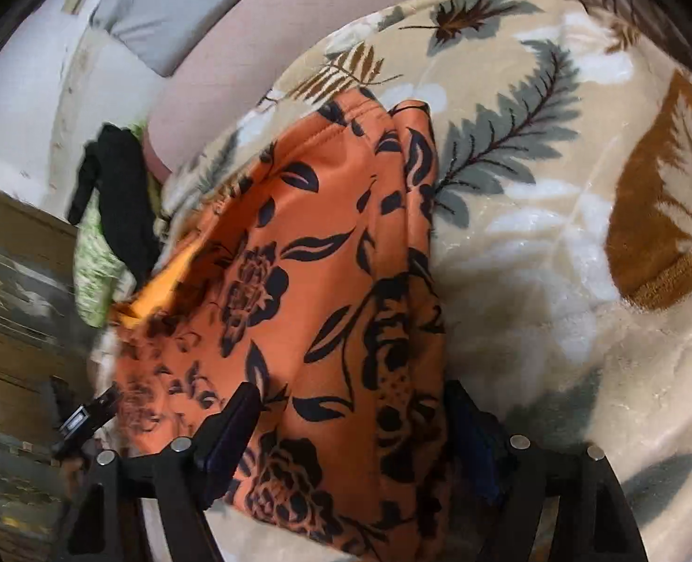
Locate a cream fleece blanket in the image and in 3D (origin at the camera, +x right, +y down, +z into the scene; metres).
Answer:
(552, 258), at (0.082, -0.011, 0.093)

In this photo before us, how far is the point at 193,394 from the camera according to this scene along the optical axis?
16.7 cm

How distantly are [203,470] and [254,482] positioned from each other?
6.7 centimetres

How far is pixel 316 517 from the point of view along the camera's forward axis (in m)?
0.081

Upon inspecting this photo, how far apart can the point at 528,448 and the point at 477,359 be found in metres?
0.043

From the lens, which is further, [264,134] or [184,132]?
[184,132]

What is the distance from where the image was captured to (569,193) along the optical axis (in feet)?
0.312

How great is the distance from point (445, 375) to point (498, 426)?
3.1cm

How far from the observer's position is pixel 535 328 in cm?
8.9

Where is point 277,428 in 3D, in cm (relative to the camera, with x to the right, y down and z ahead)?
(-2.9, 6.2, 10.7)

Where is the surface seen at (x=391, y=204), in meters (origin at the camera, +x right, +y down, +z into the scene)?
(0.019, -0.033, 0.121)

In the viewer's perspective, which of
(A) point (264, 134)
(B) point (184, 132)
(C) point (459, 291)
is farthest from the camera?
(B) point (184, 132)

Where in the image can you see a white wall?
[9,94]

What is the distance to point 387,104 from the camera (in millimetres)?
197

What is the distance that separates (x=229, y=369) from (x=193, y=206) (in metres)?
0.344

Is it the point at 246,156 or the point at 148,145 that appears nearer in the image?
the point at 246,156

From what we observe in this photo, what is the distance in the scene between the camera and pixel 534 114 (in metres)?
0.115

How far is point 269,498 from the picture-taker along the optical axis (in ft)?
0.325

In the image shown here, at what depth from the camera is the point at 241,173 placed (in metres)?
0.308
